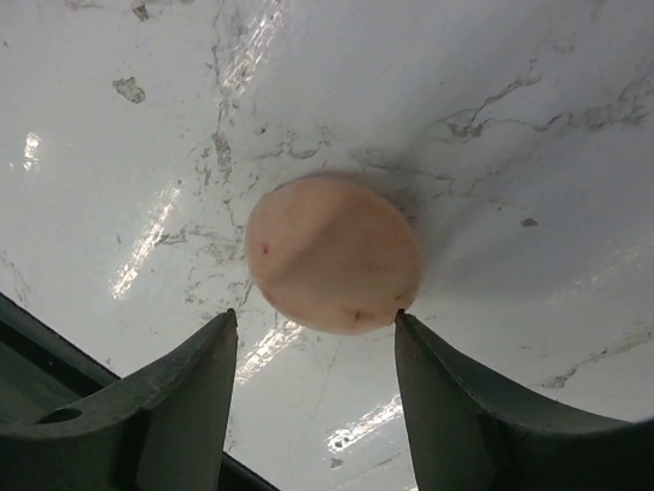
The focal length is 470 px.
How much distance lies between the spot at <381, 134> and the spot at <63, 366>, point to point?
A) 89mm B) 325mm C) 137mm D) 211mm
D)

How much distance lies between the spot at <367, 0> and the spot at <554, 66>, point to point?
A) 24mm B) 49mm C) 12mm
B)

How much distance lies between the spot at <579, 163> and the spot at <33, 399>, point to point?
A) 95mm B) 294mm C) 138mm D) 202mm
B)

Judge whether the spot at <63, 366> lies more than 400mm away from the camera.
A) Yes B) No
B)

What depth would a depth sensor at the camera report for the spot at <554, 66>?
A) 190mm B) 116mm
B)

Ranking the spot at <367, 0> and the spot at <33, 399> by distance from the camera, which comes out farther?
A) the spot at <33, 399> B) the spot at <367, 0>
A)

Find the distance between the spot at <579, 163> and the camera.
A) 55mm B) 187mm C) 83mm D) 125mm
D)

